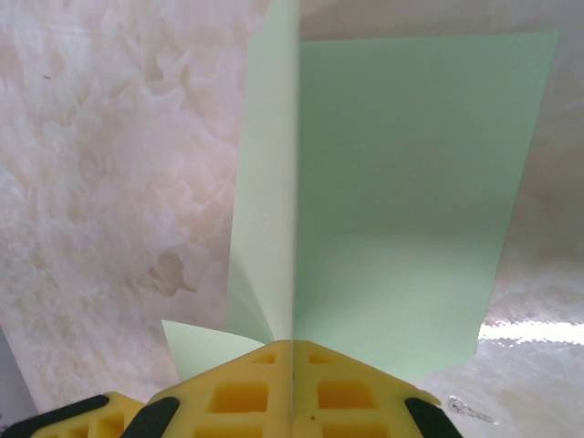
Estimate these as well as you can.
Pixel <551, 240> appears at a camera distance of 9.3 cm.
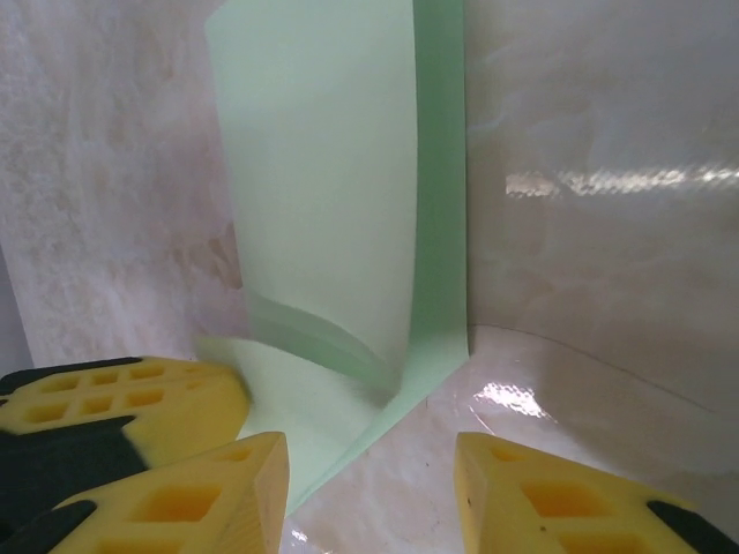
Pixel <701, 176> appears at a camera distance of 7.1 cm.
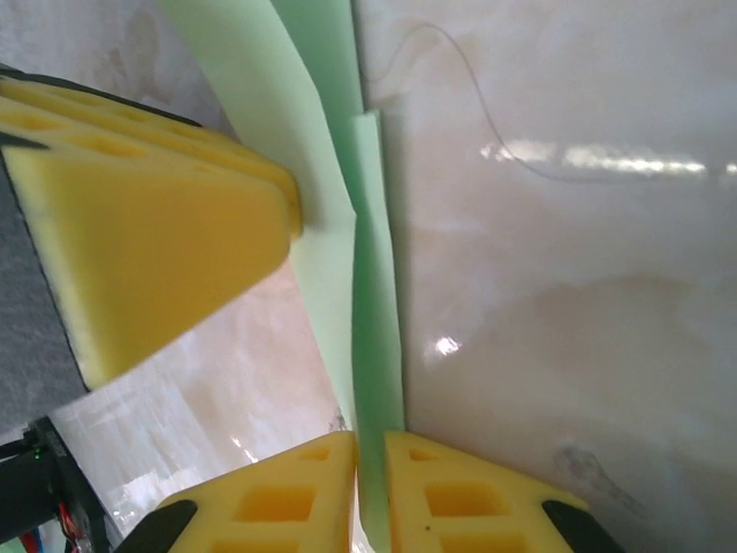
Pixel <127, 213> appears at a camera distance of 6.2 cm.
